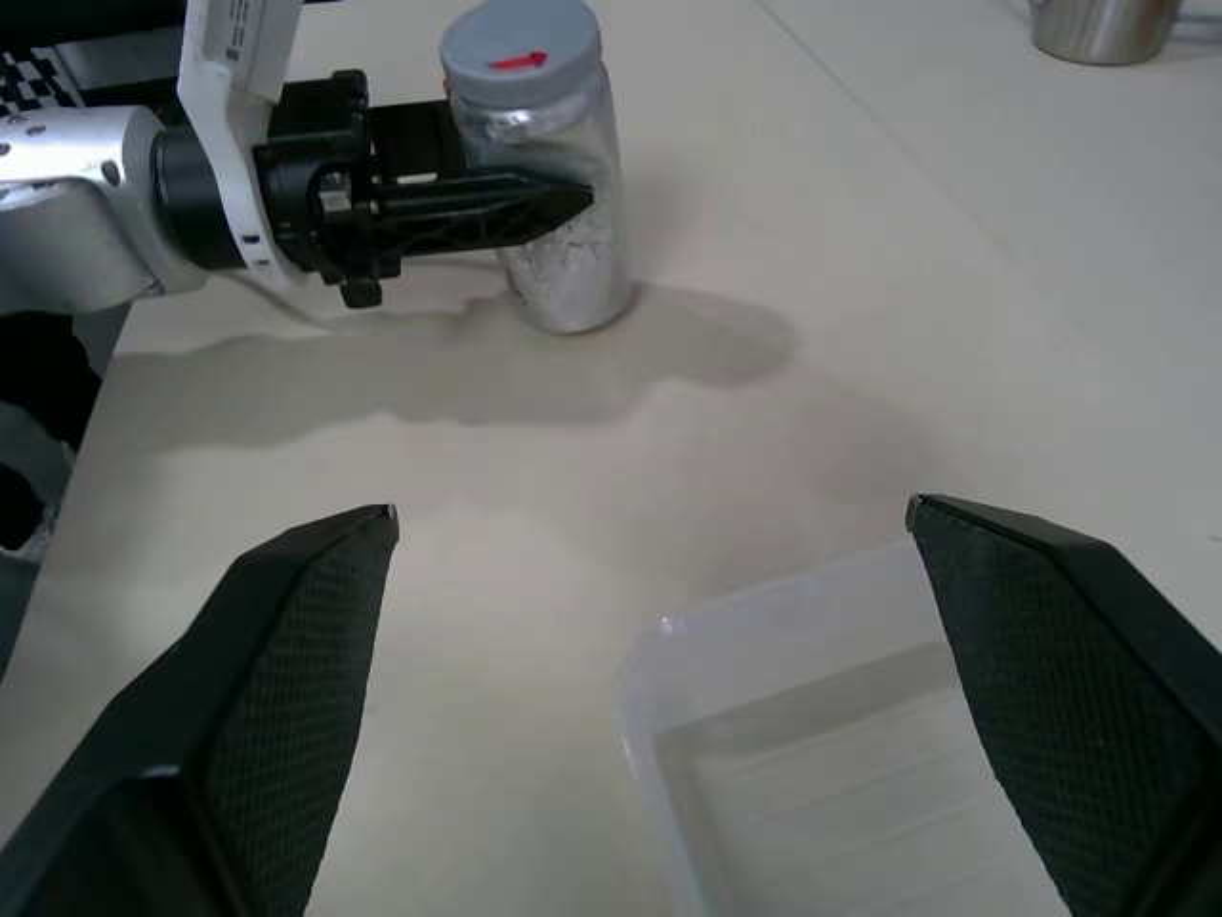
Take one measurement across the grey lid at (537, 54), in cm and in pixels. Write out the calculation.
Real size ≈ 5.1 cm
Edges: (442, 54), (600, 54)
Size in pixels = 600 - 442 = 158 px
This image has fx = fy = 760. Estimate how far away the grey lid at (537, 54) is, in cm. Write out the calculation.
Depth = focal length * real size / size in pixels = 760 * 5.1 / 158 = 24.5 cm
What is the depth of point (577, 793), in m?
0.20
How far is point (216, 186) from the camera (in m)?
0.25
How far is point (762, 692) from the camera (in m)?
0.22
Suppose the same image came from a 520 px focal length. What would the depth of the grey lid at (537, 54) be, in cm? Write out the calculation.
Depth = focal length * real size / size in pixels = 520 * 5.1 / 158 = 16.8 cm
